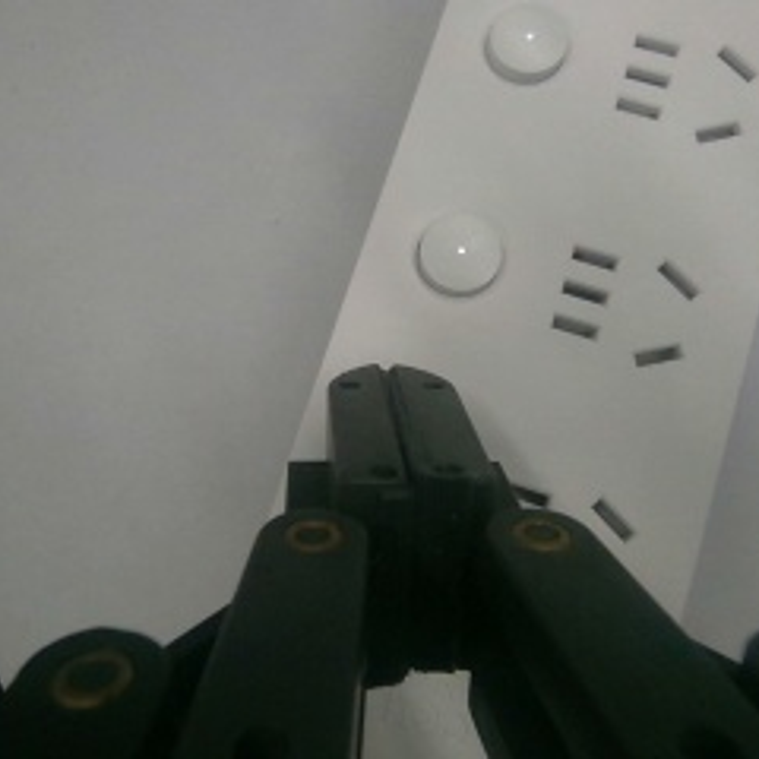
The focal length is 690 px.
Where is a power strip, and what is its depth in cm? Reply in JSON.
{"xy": [561, 273], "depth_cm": 11.8}
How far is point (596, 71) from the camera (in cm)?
12.4
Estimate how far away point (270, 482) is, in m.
0.15
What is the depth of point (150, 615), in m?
0.14
